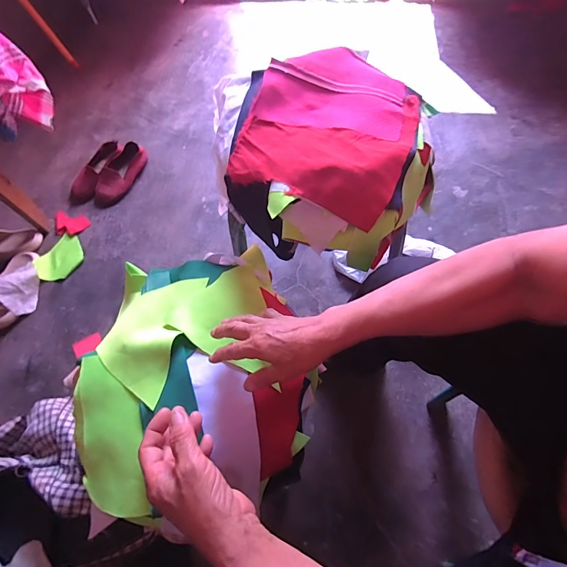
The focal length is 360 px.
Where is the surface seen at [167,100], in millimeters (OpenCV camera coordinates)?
(-403, -635, 1248)

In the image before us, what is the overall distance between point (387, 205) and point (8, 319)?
0.908m

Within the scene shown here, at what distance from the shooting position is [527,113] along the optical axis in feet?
3.656

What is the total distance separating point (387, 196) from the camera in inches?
18.45

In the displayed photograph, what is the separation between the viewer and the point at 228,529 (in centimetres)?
26.5

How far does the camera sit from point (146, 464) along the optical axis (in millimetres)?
314

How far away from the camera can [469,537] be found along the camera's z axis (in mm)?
635

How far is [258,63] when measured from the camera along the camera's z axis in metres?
1.568

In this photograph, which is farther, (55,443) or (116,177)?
(116,177)

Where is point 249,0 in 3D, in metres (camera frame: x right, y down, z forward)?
(-0.139, -1.169, 1.487)

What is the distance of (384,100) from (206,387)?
48.5 centimetres

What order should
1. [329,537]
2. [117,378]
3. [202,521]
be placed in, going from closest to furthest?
[202,521]
[117,378]
[329,537]

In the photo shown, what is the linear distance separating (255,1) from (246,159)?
141.3 centimetres

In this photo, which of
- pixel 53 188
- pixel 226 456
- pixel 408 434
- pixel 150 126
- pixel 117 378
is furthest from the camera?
pixel 150 126

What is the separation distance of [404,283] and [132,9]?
1762 millimetres

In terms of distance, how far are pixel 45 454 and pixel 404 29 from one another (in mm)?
1917

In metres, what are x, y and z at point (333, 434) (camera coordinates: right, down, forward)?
(0.100, 0.300, 0.718)

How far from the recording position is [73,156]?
114.3 cm

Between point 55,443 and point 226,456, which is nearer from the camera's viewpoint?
point 226,456

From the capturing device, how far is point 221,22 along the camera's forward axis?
1.459 meters

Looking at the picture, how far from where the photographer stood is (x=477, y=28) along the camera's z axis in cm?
142.9

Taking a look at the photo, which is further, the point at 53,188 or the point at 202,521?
the point at 53,188

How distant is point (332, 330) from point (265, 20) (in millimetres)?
1646
